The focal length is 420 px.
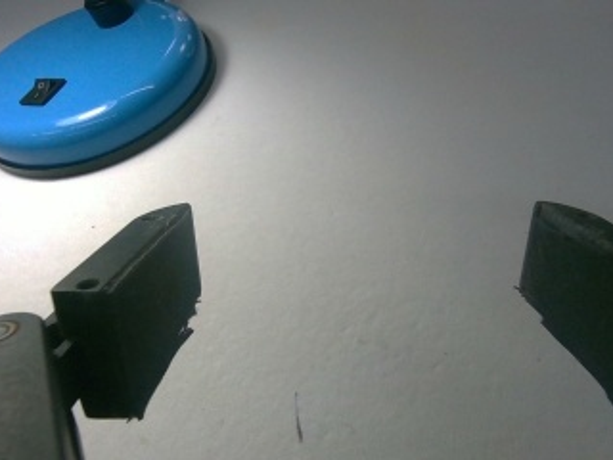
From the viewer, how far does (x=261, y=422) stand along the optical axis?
13.2cm

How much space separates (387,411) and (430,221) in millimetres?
74

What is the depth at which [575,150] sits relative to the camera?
0.563ft

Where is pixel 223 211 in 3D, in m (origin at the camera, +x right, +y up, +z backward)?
(-0.037, 0.008, -0.188)

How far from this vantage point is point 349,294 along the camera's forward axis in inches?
6.00

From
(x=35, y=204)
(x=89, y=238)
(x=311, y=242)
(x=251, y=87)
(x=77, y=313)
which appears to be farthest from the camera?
(x=251, y=87)

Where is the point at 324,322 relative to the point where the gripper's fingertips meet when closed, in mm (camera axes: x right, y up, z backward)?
(-9, -26, -36)

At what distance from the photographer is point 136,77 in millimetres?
223

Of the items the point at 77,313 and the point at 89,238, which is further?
the point at 89,238

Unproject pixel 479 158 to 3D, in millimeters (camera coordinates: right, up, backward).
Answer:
(77, 32, -179)

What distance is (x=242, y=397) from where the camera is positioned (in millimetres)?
138

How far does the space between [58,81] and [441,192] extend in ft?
0.683

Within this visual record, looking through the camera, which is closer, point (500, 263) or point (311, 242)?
point (500, 263)

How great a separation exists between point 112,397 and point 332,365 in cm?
8.2

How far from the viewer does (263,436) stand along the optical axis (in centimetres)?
12.9

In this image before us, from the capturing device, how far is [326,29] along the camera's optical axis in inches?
10.33

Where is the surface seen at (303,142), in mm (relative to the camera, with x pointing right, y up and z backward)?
(-1, 43, -205)

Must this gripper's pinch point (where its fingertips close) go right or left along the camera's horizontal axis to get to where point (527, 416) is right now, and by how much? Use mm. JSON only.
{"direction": "right", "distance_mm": 49}

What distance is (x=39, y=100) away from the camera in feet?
0.733

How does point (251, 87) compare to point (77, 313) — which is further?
point (251, 87)

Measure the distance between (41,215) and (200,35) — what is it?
5.23 inches

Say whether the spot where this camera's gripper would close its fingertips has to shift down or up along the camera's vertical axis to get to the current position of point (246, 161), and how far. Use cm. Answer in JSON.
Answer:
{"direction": "up", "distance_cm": 3.9}

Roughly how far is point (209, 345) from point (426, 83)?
16.6 cm

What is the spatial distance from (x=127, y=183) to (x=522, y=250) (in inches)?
7.15

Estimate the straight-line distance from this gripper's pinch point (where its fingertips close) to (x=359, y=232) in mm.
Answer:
56

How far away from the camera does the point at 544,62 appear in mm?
208

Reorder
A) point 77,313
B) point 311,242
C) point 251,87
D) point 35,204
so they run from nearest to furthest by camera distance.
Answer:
point 77,313, point 311,242, point 35,204, point 251,87
